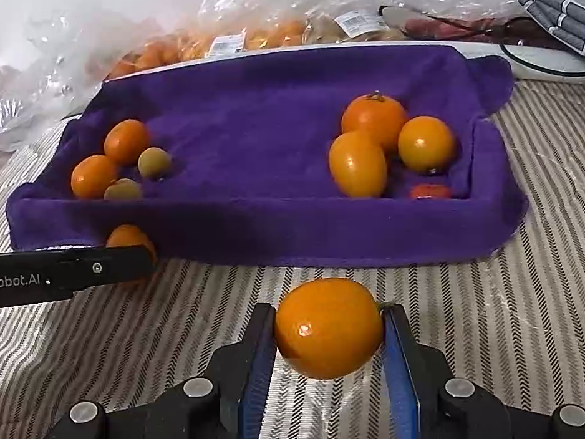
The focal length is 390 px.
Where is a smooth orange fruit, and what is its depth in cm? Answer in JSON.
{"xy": [328, 330], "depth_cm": 10.4}
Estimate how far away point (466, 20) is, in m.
0.327
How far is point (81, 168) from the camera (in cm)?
25.2
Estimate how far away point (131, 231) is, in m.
0.202
